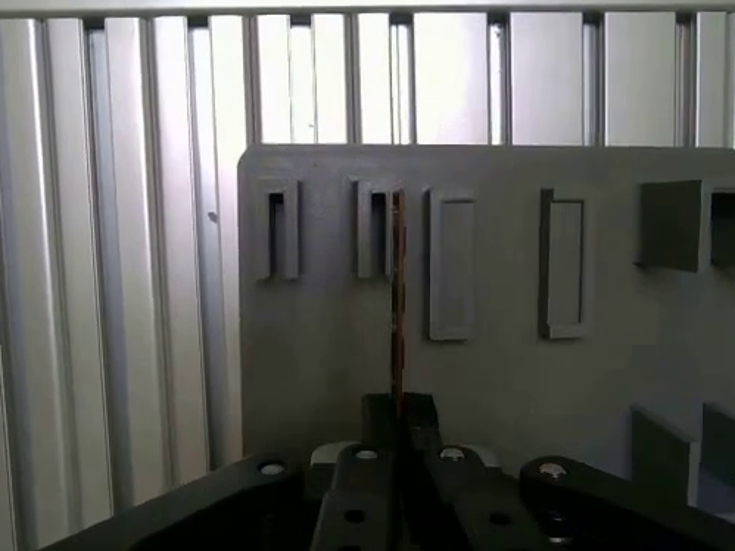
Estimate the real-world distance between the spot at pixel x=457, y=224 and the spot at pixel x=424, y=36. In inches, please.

3.0 in

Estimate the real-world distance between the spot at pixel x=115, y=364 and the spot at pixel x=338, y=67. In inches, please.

5.9 in

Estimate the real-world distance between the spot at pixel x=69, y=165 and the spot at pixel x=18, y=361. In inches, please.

3.2 in

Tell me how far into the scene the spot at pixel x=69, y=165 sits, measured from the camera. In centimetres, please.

22.2 cm

